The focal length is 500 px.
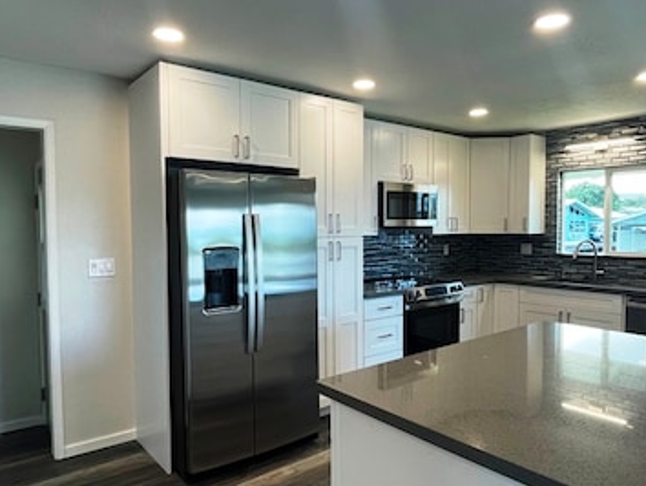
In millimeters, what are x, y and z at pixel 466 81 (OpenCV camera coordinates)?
(959, -1072, 3346)

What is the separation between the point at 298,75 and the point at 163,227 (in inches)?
50.1

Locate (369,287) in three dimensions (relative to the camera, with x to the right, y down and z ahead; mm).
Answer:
(404, 388, 4264)

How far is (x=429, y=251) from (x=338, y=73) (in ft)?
8.68

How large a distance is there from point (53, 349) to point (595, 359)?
3007 mm

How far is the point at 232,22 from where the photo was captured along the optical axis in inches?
94.0

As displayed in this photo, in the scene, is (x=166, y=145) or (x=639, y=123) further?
(x=639, y=123)

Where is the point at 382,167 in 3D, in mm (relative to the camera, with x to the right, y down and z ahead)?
(533, -668, 4454)

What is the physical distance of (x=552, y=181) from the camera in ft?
16.7

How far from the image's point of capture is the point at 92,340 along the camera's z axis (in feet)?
10.7

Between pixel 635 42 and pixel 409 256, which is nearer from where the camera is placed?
pixel 635 42

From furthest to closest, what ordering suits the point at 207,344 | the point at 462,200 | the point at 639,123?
the point at 462,200, the point at 639,123, the point at 207,344

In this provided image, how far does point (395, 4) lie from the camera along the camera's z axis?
7.17 ft

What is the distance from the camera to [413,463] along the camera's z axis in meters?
1.43

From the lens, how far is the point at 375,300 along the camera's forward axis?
13.2ft

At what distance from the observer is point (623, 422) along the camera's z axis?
1.30 m

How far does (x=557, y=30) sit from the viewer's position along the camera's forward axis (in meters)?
2.48

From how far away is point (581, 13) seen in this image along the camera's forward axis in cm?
229

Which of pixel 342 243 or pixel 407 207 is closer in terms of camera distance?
pixel 342 243

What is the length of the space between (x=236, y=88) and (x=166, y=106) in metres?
0.47

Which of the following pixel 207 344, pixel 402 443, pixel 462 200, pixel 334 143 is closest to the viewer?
pixel 402 443

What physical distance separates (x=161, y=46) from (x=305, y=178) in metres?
1.14

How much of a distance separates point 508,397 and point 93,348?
8.89 ft
